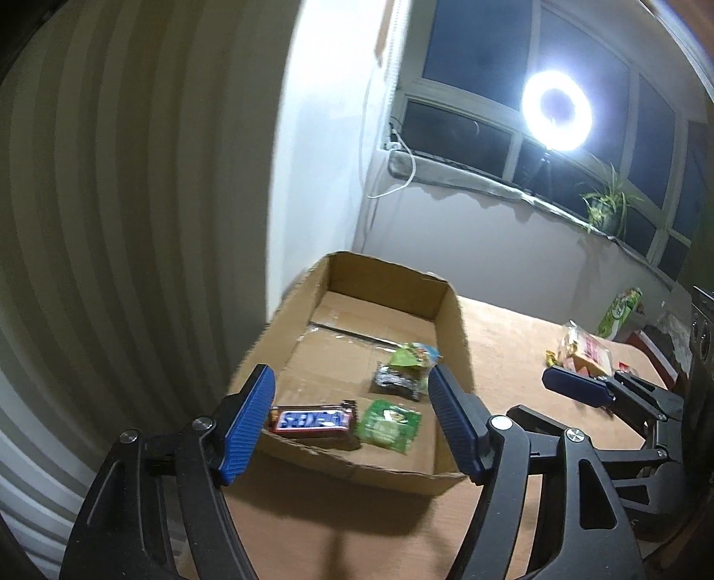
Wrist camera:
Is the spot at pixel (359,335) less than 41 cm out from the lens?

Yep.

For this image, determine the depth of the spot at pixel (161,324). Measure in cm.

Its depth is about 24.1 cm.

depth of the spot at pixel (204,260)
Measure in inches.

Depth: 7.7 in.

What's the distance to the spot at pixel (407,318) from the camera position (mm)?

Approximately 360 mm.

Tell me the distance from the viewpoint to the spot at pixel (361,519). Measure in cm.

Its depth is about 14.9 cm.

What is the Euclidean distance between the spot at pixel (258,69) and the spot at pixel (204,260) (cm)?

The distance is about 14.7 cm.

